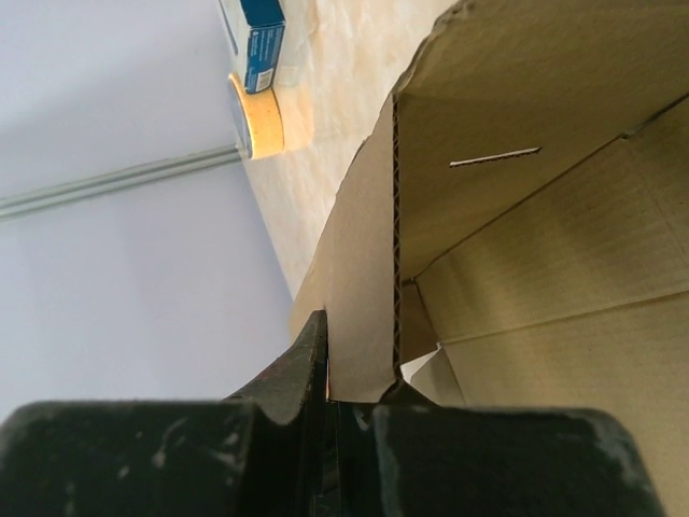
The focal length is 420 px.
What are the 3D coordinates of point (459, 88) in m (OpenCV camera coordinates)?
(0.024, -0.037, 0.089)

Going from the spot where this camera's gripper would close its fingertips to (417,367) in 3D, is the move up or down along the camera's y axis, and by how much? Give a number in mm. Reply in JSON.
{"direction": "down", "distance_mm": 60}

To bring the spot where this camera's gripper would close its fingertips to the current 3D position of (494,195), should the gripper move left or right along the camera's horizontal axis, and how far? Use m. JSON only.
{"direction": "right", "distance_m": 0.060}

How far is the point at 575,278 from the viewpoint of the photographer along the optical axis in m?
0.16

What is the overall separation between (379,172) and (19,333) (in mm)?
908

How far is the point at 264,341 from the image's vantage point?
2.761 feet

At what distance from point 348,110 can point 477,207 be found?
17.0cm

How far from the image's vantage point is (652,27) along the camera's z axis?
0.09 m

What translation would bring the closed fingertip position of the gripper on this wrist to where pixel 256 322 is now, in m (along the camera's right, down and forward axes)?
(-0.173, 0.101, 0.700)

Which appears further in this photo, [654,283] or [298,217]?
[298,217]

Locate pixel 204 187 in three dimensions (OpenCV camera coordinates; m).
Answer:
(-0.300, -0.158, 0.899)

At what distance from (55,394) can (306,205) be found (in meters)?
0.61

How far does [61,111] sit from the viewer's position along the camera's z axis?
0.64m

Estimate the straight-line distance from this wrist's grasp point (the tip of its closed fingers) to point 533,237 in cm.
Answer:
9.0

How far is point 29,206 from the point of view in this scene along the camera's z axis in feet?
2.62

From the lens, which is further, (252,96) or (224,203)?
(224,203)

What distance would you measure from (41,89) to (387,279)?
0.72m

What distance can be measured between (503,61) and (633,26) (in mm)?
27

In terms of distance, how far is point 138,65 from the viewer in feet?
2.02

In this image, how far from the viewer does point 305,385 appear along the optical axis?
0.08m

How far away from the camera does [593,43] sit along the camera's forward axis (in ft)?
0.28

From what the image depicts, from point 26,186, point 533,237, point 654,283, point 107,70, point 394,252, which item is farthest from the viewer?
point 26,186

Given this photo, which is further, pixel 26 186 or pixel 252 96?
pixel 26 186

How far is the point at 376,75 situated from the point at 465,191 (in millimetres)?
138

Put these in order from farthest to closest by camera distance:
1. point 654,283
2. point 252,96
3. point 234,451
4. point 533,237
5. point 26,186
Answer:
point 26,186 > point 252,96 > point 533,237 > point 654,283 > point 234,451

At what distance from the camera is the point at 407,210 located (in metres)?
0.15

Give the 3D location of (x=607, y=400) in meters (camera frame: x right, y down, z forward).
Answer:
(0.102, 0.053, 0.161)
